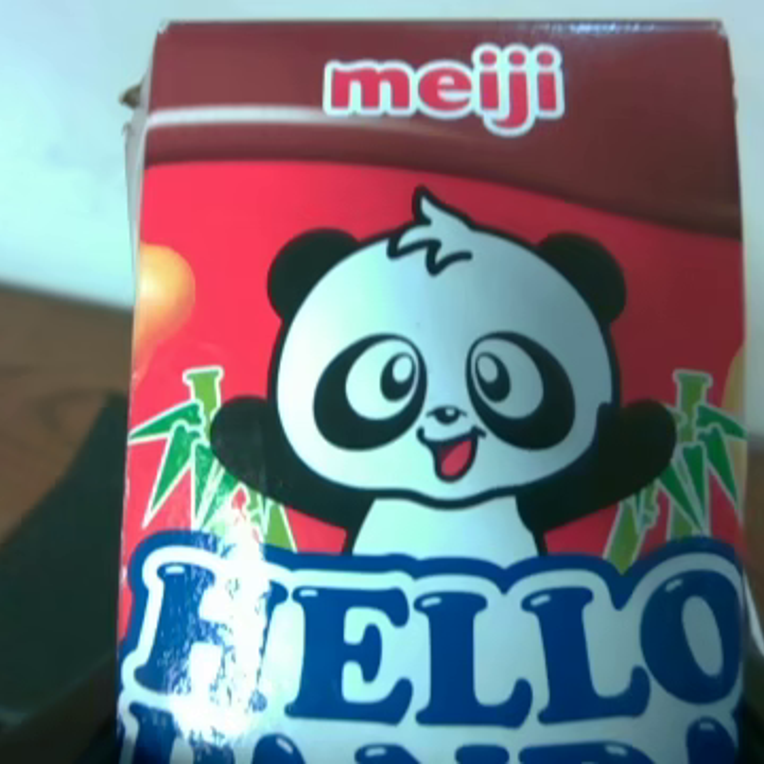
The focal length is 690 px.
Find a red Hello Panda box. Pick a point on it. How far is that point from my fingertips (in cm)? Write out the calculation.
Where the fingertips would meet: at (420, 631), depth ≈ 9.5 cm
Red Hello Panda box: at (436, 512), depth ≈ 6.7 cm
Forward = object depth - fingertip depth = 6.7 - 9.5 = -2.8 cm
Right of the fingertips ≈ 0.2 cm
Down from the fingertips ≈ -2.2 cm
Distance = √(forward² + right² + down²) = √((-2.8)² + 0.2² + (-2.2)²) = 3.6 cm
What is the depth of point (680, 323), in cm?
6.9
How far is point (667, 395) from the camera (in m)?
0.07
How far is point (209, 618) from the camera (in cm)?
6.6
